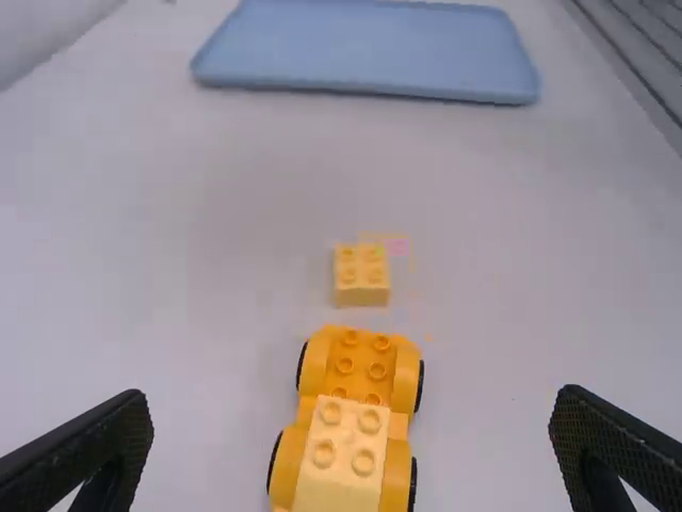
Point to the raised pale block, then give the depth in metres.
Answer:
(344, 453), 0.163 metres

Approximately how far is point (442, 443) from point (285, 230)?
174 millimetres

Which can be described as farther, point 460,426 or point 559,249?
point 559,249

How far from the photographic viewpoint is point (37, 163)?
0.348 meters

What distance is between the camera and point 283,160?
35.8 cm

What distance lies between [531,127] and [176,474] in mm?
408

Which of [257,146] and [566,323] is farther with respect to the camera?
[257,146]

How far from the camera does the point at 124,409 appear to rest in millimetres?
84

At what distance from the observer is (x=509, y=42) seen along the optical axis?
1.748 ft

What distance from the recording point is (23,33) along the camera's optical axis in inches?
18.36

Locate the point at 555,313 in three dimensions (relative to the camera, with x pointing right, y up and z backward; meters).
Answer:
(0.129, -0.033, -0.259)

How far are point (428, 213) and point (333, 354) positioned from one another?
153 millimetres

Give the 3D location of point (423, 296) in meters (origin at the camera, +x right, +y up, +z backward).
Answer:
(0.047, -0.023, -0.266)

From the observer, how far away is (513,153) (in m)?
0.377

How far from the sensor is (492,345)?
0.243 metres

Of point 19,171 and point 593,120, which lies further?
point 593,120

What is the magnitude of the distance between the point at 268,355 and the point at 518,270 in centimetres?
17.4

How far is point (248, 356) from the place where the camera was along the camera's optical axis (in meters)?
0.234
